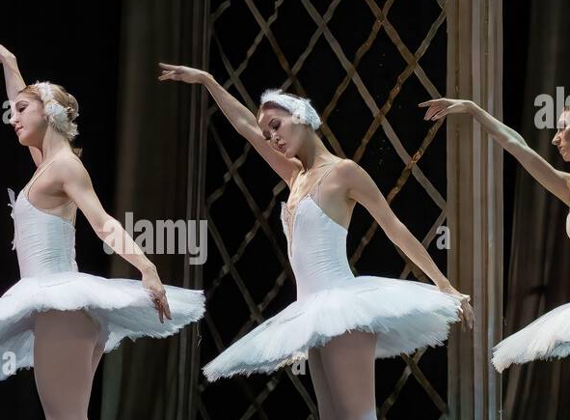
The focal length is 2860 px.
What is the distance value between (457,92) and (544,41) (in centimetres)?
52

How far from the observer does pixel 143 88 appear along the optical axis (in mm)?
9877

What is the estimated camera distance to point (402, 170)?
10.2 m

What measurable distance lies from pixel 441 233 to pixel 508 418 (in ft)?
2.31

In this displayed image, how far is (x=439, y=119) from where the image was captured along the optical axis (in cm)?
983

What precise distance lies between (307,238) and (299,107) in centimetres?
42

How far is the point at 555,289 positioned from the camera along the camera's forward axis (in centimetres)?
1014

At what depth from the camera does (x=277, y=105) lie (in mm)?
8221

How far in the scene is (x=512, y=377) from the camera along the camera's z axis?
1013 cm

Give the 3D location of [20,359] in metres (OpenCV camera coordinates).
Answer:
(-0.76, 0.43, 8.25)

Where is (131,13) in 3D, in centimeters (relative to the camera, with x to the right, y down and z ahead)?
(-53, -68, 993)

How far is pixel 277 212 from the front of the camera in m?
10.4

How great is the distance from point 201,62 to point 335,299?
233 cm

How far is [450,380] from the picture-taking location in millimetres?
9711

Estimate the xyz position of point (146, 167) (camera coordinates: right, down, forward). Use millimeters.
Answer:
(-475, -145, 9792)

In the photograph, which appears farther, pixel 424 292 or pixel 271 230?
pixel 271 230

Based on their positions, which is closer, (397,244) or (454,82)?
(397,244)

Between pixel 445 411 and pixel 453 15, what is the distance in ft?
4.49

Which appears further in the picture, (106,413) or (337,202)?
(106,413)

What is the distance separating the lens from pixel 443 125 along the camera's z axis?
1016 centimetres

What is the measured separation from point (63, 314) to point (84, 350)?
11cm
